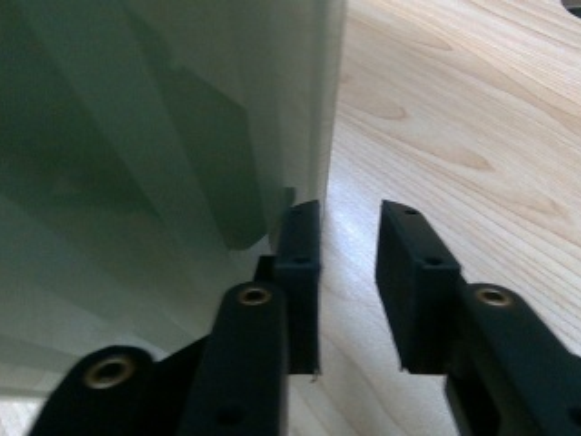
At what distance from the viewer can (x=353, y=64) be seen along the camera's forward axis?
22.9 centimetres

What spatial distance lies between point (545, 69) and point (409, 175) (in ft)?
0.36

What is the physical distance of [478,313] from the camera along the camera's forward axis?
0.210 ft

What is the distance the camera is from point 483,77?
21.4 cm

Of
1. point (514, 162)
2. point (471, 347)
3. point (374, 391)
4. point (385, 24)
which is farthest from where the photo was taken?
point (385, 24)

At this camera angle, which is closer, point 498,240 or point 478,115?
point 498,240

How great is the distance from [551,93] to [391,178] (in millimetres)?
105

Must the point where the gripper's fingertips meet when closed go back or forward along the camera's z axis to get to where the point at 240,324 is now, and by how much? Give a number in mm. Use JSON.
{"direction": "back", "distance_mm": 47}

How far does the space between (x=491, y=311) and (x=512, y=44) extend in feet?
0.74

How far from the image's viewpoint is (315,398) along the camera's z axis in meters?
0.14

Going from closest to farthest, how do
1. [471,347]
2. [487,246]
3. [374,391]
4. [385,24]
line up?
[471,347], [374,391], [487,246], [385,24]

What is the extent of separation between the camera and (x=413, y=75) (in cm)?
22.0

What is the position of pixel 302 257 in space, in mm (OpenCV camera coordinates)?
(2, 8, 80)

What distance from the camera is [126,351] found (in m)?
0.07

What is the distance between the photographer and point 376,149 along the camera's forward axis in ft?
0.63

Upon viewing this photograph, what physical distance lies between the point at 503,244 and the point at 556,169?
0.05m

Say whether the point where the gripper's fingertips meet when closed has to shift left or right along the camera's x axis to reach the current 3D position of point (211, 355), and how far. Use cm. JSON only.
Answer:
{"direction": "left", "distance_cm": 2.6}

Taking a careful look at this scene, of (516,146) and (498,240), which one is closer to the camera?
(498,240)

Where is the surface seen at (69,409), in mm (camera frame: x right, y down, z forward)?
(-29, 26, 54)

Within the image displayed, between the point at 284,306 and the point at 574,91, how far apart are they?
21.7cm

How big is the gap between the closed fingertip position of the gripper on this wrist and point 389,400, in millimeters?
62

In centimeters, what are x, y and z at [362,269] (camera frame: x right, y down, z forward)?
(2.9, 2.1, 15.9)

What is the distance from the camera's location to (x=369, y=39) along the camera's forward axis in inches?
9.53

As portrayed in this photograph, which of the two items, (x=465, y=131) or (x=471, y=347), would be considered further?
(x=465, y=131)

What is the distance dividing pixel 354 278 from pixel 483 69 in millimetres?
149

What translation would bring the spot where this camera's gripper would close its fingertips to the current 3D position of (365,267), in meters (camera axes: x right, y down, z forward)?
(0.016, 0.014, 0.048)

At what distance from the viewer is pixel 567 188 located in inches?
6.68
